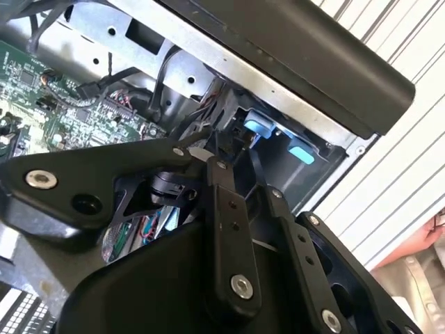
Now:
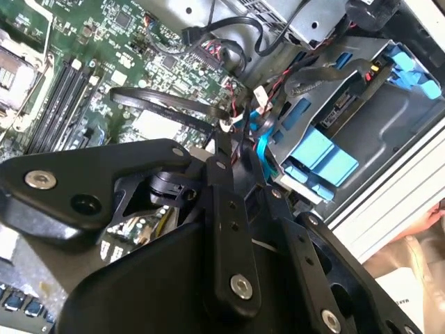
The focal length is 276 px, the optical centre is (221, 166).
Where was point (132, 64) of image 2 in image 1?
[46, 119]
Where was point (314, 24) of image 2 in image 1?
[190, 78]
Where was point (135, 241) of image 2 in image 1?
hidden
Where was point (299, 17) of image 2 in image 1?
[170, 73]
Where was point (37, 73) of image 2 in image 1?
out of view
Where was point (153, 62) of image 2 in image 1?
[66, 115]
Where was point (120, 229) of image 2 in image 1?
hidden
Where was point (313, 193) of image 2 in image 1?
hidden
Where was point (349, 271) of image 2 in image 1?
on the gripper
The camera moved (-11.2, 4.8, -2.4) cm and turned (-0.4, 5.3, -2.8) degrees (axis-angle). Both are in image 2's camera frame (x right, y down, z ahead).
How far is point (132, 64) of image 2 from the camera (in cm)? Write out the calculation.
Match in image 1: (46, 119)
Lens distortion: small
Corrected for the turn = (46, 119) rotated by (0.4, -5.3, 2.8) degrees = (10, 104)
Parallax in x = 10 - 132 = -122 px
Pixels from centre = 10 - 221 = -211 px
Depth = (focal length * move right - pixels from centre * move ahead) / parallax = (276 * (-11.2) - (-211) * (-2.4)) / (-122) = (-3091.2 - 506.4) / (-122) = -3597.6 / (-122) = 29.5 cm
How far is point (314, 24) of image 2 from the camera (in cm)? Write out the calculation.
Match in image 1: (190, 78)
Lens distortion: small
Corrected for the turn = (190, 78) rotated by (0.4, -5.3, 2.8) degrees = (168, 73)
Parallax in x = 168 - 314 = -146 px
Pixels from centre = 168 - 221 = -53 px
Depth = (focal length * move right - pixels from centre * move ahead) / parallax = (276 * (-11.2) - (-53) * (-2.4)) / (-146) = (-3091.2 - 127.2) / (-146) = -3218.4 / (-146) = 22.0 cm
